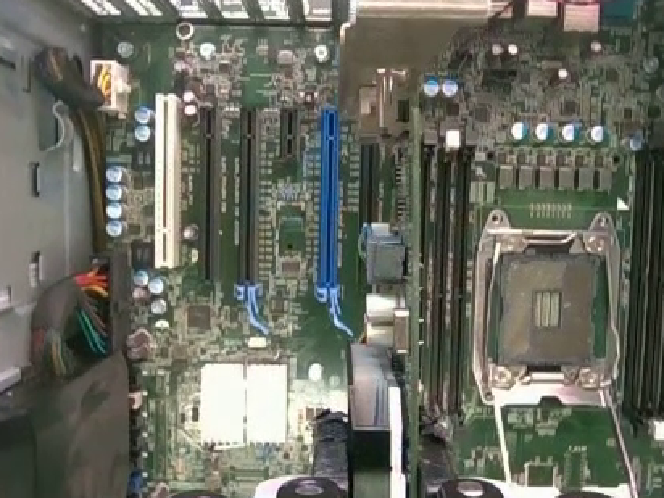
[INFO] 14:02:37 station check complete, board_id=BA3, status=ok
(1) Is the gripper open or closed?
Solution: It is open
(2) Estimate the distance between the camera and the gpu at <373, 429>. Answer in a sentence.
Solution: Relative to the camera, the gpu at <373, 429> sits at a depth of 0.133 m.
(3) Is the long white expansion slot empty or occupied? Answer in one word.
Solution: Empty
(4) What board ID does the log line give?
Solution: The board ID in the log line is BA3.
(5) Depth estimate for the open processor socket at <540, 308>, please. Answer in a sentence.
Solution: Judging by eye, the open processor socket at <540, 308> is 0.331 m from the camera.
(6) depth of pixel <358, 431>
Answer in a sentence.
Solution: In this image, the depth of pixel <358, 431> is roughly 0.132 m.
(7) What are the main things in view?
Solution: Motherboard, processor socket, expansion slots, memory slots, heatsink, cables
